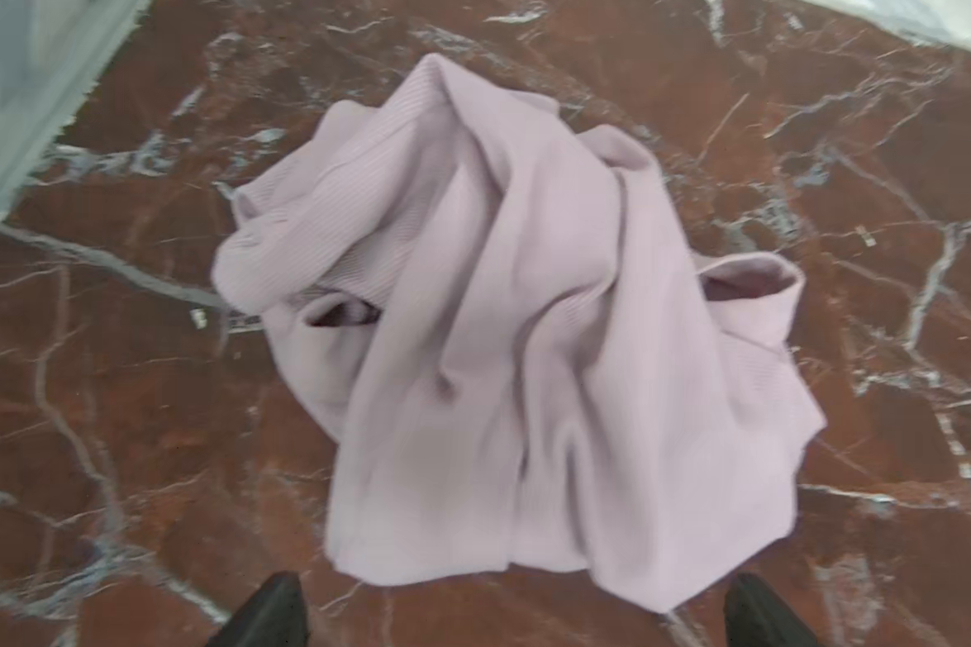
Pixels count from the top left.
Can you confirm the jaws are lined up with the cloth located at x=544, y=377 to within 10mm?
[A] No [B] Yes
[A] No

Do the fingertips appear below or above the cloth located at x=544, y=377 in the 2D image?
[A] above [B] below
[B] below

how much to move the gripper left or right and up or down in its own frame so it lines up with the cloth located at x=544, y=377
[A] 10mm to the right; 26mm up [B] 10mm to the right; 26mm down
[B] 10mm to the right; 26mm down

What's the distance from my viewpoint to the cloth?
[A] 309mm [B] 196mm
[B] 196mm

